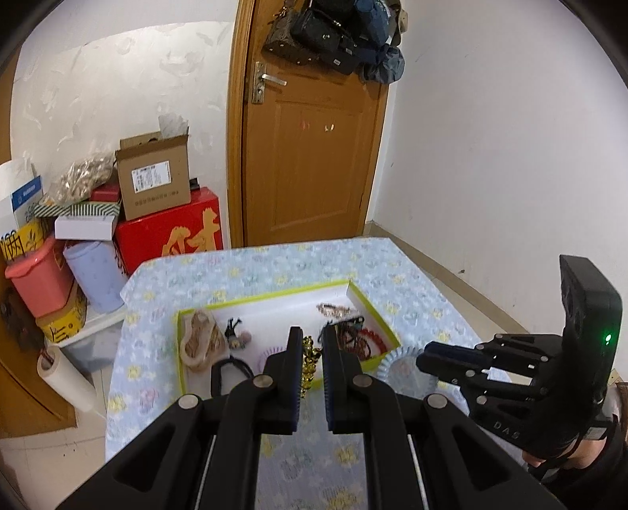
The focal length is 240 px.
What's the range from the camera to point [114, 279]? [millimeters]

approximately 587 mm

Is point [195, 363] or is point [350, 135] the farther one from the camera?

point [350, 135]

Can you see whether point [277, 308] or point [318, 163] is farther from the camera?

point [318, 163]

